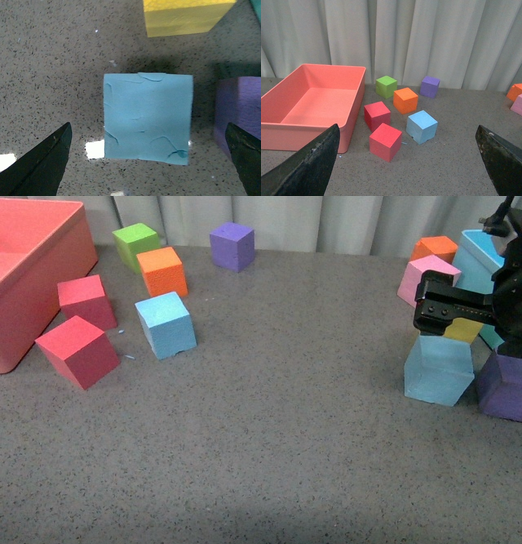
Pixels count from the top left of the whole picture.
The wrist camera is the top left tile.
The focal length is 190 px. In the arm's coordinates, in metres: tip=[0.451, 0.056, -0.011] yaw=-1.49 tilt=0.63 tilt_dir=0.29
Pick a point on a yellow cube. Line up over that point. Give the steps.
Yellow cube: pixel (188, 1)
Spot straight below the gripper: (146, 122)
Gap right in the image ≈ 0.026 m
Gap up in the image ≈ 0.076 m
Image right, in the arm's axes = (cos(yaw), sin(yaw)) = (cos(-1.49), sin(-1.49)) = (0.081, -0.997)
Image up, in the arm's axes = (-sin(yaw), cos(yaw)) = (0.997, 0.081)
Move = gap right × image right + gap up × image up = 0.026 × (0.081, -0.997) + 0.076 × (0.997, 0.081) = (0.078, -0.020) m
Goal = tip + move = (0.451, 0.056) + (0.078, -0.020) = (0.529, 0.036) m
Distance to move = √(0.078² + (-0.020)²) = 0.081 m
Lined up before moving (within 0.02 m)? 0.081 ≥ 0.02, so no
